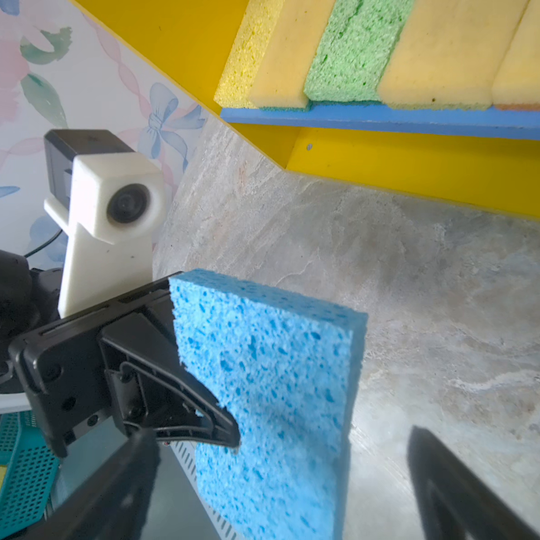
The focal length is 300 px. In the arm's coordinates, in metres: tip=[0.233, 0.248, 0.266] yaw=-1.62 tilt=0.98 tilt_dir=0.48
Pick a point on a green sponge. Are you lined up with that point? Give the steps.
Green sponge: pixel (364, 29)
Going straight down, the gripper lands at: (301, 439)
Error right in the image ≈ 0.021 m
Error up in the image ≈ 0.251 m
Image right, in the arm's axes = (cos(yaw), sin(yaw)) = (cos(-1.62), sin(-1.62)) = (-0.049, -0.999)
Image up, in the arm's axes = (-sin(yaw), cos(yaw)) = (0.999, -0.049)
Move = error right * image right + error up * image up = 0.021 * (-0.049, -0.999) + 0.251 * (0.999, -0.049) = (0.250, -0.033) m
Target = tip + move = (0.233, 0.248) + (0.250, -0.033) = (0.483, 0.215) m
Length of the move = sqrt(0.250^2 + (-0.033)^2) = 0.252 m
Lined up (within 0.02 m)? 0.252 >= 0.02, so no
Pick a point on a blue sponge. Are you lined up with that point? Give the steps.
Blue sponge: pixel (270, 346)
Going straight down, the gripper lands at: (301, 439)
Error right in the image ≈ -0.001 m
Error up in the image ≈ 0.028 m
Image right, in the arm's axes = (cos(yaw), sin(yaw)) = (cos(-1.62), sin(-1.62)) = (-0.049, -0.999)
Image up, in the arm's axes = (-sin(yaw), cos(yaw)) = (0.999, -0.049)
Move = error right * image right + error up * image up = -0.001 * (-0.049, -0.999) + 0.028 * (0.999, -0.049) = (0.028, 0.000) m
Target = tip + move = (0.233, 0.248) + (0.028, 0.000) = (0.261, 0.248) m
Length of the move = sqrt(0.028^2 + 0.000^2) = 0.028 m
Lined up (within 0.02 m)? 0.028 >= 0.02, so no
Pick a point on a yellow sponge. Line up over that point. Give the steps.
Yellow sponge: pixel (239, 55)
Going straight down, the gripper lands at: (301, 439)
Error right in the image ≈ -0.116 m
Error up in the image ≈ 0.338 m
Image right, in the arm's axes = (cos(yaw), sin(yaw)) = (cos(-1.62), sin(-1.62)) = (-0.049, -0.999)
Image up, in the arm's axes = (-sin(yaw), cos(yaw)) = (0.999, -0.049)
Move = error right * image right + error up * image up = -0.116 * (-0.049, -0.999) + 0.338 * (0.999, -0.049) = (0.343, 0.099) m
Target = tip + move = (0.233, 0.248) + (0.343, 0.099) = (0.576, 0.347) m
Length of the move = sqrt(0.343^2 + 0.099^2) = 0.357 m
Lined up before the move (within 0.02 m)? 0.357 >= 0.02, so no
